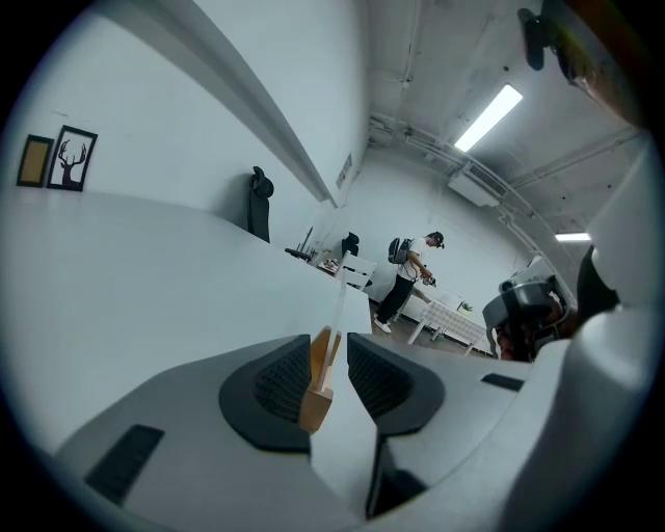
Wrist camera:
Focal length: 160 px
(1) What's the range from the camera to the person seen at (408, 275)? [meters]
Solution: 1.954 m from the camera.
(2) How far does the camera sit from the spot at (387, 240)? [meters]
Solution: Somewhere near 2.797 m.
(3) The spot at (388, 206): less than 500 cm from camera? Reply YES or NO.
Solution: YES
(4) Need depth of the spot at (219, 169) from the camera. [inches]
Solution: 26.9 in.
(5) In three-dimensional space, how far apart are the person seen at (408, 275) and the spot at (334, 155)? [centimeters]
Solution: The distance is about 175.9 cm.
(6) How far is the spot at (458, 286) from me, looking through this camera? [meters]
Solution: That's 2.632 m.
